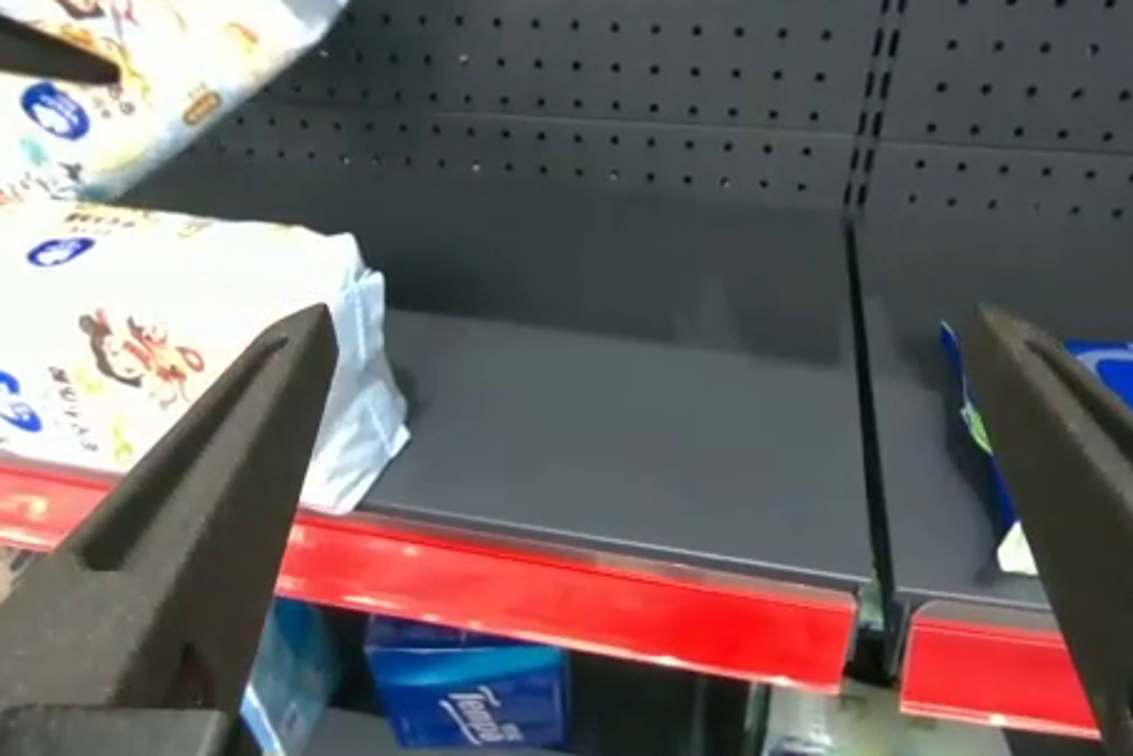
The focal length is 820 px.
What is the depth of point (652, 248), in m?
0.503
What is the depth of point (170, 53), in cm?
38.8
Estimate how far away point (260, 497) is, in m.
0.096
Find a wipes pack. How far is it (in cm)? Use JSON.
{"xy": [48, 315], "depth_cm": 29.9}
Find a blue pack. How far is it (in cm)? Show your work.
Position in the image: (470, 687)
Opposite edges: (375, 682), (565, 682)
Span in pixels = 565 - 375 = 190 px
Real span: about 13.6 cm
Depth = focal length * real span / span in pixels = 820 * 13.6 / 190 = 58.7 cm
